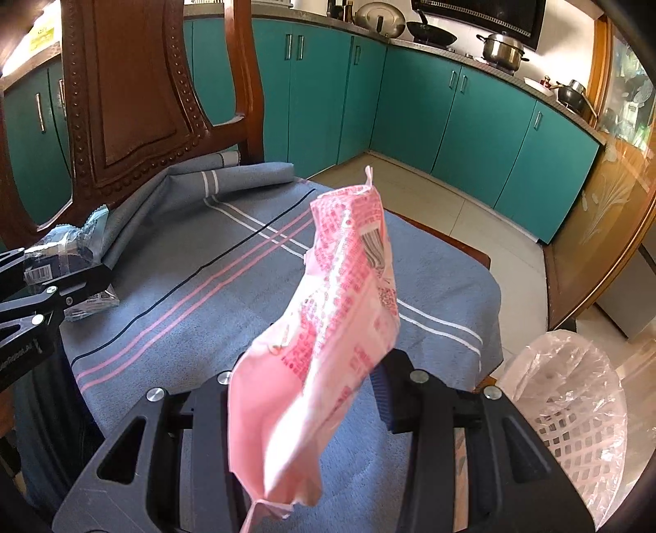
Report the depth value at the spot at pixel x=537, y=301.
Around 81.4 cm.
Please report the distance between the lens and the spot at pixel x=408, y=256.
26.0 cm, roughly.
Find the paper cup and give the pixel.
I'd need a view that shows the paper cup, and this one doesn't.
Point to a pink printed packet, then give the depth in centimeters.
x=328, y=328, 7.6 cm
